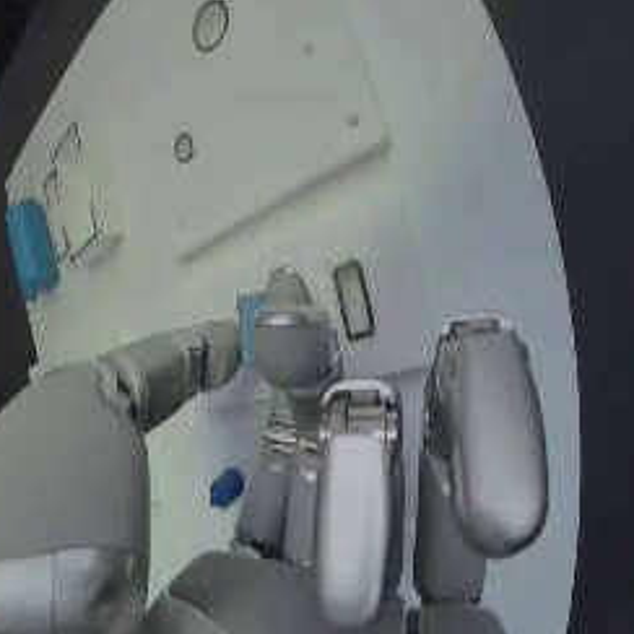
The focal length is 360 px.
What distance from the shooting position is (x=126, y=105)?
0.18 metres

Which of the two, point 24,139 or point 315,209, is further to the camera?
point 24,139

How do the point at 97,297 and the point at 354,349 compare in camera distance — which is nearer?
the point at 354,349

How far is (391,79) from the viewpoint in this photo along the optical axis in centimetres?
12.9

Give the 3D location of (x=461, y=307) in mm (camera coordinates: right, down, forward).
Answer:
(54, -3, 130)

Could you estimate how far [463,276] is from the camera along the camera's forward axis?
12.9 cm

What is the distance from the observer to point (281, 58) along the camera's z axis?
0.14 metres

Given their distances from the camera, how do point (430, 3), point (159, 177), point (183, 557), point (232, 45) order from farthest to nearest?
point (183, 557) > point (159, 177) > point (232, 45) > point (430, 3)

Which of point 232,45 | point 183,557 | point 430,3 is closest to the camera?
point 430,3

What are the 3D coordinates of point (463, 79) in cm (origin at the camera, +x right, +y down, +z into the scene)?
(5.8, -7.0, 12.0)

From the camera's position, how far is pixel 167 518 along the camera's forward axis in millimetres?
211

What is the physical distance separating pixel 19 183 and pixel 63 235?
4.95 inches

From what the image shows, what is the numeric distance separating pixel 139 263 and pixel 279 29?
12.9 cm

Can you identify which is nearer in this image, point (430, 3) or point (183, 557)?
point (430, 3)

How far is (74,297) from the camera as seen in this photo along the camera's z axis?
0.22 metres

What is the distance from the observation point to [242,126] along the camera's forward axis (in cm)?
14.7

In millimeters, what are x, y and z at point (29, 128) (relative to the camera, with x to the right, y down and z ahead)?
(-253, -151, 235)

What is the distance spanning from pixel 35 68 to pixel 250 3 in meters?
0.25

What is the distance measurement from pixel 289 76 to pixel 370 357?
0.10 metres

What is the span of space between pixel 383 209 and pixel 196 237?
0.290ft

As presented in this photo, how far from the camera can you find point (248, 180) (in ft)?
0.49

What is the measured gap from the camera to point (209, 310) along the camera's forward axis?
0.17 metres

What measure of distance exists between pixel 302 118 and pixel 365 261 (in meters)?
0.05
